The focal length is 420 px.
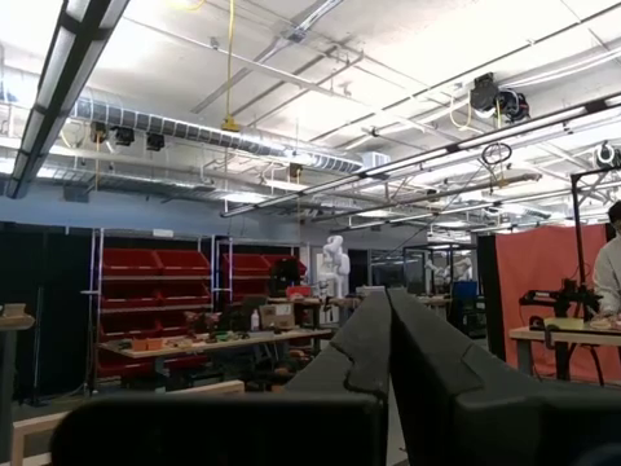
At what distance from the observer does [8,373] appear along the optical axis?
2.484m

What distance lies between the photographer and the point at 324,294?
352.7cm

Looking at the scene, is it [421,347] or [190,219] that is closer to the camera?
[421,347]

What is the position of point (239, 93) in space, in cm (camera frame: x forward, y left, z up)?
(372.3, 61.3, 122.3)

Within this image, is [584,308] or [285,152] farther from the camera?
[285,152]

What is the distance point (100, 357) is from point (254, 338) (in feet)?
4.163

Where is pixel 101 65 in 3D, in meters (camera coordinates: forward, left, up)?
(3.261, 1.571, 1.265)

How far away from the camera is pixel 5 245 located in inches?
145.96

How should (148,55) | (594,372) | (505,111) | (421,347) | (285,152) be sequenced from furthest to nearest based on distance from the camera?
1. (285,152)
2. (505,111)
3. (148,55)
4. (594,372)
5. (421,347)

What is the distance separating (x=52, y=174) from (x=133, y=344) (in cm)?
251.7

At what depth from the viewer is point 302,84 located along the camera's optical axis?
3454 millimetres

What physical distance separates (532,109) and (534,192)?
142.9 cm

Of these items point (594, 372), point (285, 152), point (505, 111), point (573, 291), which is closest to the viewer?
point (573, 291)

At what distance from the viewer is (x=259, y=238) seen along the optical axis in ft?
17.242

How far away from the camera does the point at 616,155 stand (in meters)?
4.381

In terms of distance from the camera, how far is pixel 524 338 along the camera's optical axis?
7.165 feet

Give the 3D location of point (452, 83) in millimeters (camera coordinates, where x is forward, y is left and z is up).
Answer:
(3537, -1237, 1302)

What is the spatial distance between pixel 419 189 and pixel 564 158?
169.0cm

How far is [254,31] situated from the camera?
2916mm

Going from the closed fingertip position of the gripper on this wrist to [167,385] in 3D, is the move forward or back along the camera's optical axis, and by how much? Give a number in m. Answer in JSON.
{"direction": "forward", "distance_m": 2.600}

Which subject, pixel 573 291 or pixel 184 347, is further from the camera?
pixel 184 347

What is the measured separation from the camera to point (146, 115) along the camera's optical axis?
351.8cm

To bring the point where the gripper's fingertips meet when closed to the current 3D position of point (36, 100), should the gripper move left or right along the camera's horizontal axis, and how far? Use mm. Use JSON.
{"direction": "left", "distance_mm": 1606}

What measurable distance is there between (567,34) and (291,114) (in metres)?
2.403

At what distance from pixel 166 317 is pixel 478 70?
11.419 feet

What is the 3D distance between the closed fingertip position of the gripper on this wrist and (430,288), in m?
5.667

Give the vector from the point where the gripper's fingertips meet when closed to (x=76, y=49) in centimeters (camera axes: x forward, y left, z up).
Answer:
(181.0, 104.8, 82.9)
